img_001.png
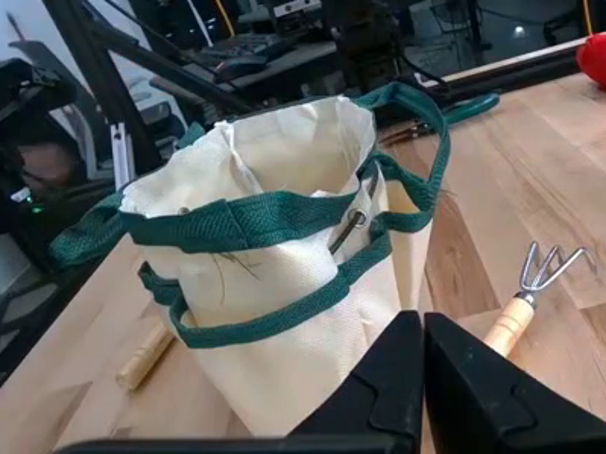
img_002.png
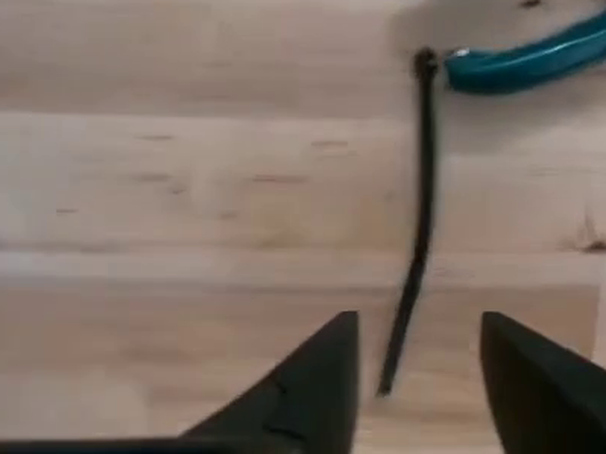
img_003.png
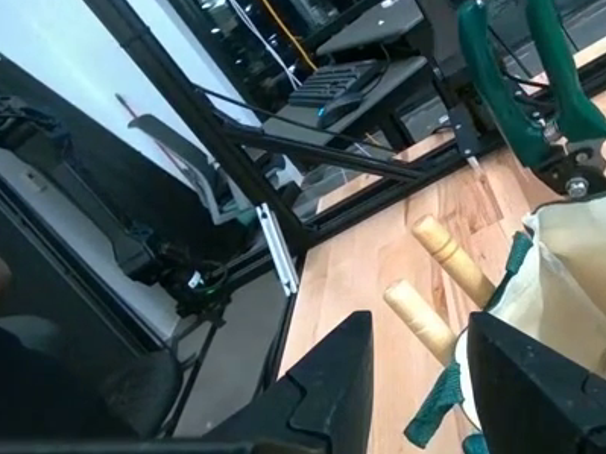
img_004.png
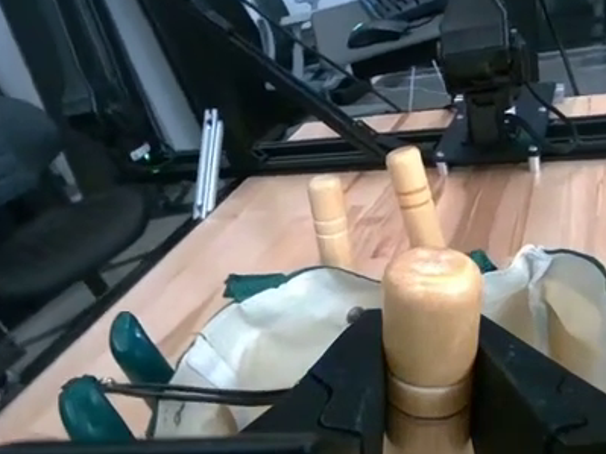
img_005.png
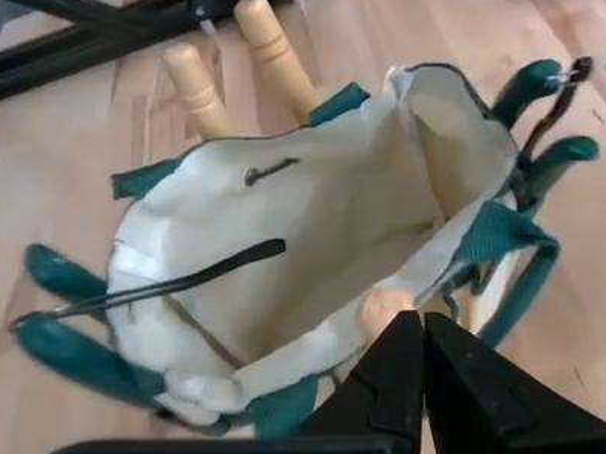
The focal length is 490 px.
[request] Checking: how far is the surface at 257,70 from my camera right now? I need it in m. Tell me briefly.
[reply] Somewhere near 0.527 metres.
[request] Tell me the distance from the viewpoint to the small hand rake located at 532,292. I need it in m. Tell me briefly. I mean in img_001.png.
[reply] Roughly 0.287 metres.
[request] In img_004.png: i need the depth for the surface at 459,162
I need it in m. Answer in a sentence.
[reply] The depth is 0.571 metres.
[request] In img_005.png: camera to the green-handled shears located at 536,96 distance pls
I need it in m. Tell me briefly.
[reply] Roughly 0.179 metres.
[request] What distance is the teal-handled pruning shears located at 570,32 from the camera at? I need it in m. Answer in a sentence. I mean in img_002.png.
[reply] The camera is 0.158 metres from the teal-handled pruning shears located at 570,32.
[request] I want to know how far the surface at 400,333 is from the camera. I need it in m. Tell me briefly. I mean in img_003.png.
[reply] About 0.520 metres.
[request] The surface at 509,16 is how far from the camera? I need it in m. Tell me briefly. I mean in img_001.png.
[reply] Around 3.905 metres.
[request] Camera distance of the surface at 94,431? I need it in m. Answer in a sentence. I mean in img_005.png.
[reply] It's 0.359 metres away.
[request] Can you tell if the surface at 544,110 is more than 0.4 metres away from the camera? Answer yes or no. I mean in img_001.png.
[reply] yes
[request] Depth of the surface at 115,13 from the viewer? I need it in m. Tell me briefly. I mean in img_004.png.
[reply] Roughly 2.884 metres.
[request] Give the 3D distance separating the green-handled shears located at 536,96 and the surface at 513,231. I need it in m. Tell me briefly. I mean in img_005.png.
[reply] Around 0.053 metres.
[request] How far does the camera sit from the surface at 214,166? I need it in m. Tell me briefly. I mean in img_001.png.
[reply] 0.345 metres or so.
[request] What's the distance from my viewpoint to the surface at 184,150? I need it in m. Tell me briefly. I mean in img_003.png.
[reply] Estimated at 3.038 metres.
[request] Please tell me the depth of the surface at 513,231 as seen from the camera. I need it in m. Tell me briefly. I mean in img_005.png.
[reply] About 0.181 metres from the camera.
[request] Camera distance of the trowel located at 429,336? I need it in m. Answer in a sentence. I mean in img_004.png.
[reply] Its depth is about 0.078 metres.
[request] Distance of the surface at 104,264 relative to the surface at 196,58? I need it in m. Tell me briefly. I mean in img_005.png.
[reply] ~0.269 metres
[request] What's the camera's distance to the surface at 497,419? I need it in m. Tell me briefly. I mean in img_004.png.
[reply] 0.072 metres, roughly.
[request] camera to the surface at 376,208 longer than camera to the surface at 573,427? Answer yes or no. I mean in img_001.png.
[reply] yes
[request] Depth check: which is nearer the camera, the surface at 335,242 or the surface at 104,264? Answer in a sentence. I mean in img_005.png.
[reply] The surface at 335,242 is nearer the lens.
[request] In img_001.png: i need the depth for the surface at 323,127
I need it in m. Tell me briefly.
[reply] 0.348 metres from the camera.
